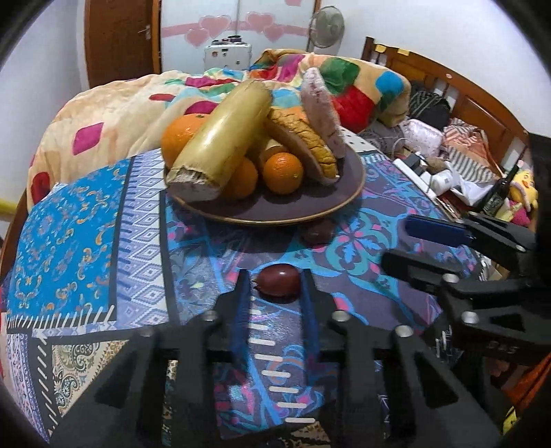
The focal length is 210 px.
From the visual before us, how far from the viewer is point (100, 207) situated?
0.519 feet

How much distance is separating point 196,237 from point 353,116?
56.2cm

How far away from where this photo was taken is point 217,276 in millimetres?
128

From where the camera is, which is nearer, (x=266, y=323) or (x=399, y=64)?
(x=266, y=323)

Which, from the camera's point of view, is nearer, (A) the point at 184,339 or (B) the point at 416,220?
(A) the point at 184,339

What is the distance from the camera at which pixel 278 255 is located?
5.61 inches

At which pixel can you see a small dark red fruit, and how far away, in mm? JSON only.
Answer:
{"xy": [278, 280], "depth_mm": 116}

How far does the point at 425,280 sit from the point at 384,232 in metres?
0.080

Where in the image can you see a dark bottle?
(499, 193)

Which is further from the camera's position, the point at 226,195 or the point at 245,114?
the point at 226,195

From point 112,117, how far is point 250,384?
57.7 centimetres

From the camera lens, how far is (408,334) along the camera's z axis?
0.062 m

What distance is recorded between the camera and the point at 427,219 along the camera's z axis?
0.133 metres

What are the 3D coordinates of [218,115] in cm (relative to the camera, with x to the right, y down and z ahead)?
(-3.8, -7.0, 12.3)

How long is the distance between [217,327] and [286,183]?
0.115 m

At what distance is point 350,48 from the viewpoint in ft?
4.111

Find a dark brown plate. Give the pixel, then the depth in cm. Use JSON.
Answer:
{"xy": [303, 207], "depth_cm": 16.1}

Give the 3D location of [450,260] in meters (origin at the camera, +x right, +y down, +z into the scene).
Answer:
(0.165, 0.036, 0.148)

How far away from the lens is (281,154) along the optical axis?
0.528 feet

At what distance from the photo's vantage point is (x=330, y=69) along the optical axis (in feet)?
1.840
